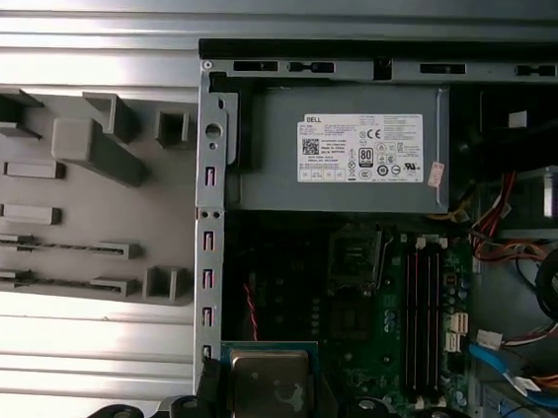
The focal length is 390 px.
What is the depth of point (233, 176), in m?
0.240
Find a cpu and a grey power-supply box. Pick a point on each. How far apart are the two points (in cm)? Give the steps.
Cpu: pixel (269, 390), depth ≈ 14.9 cm
Grey power-supply box: pixel (340, 148), depth ≈ 24.2 cm
Gap across the image ≈ 12.3 cm
Depth gap = 24.2 - 14.9 = 9.3 cm
Distance = √(gap across the image² + depth gap²) = √(12.3² + 9.3²) = 15.4 cm
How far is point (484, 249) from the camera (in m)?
0.367
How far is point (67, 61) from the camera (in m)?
0.410
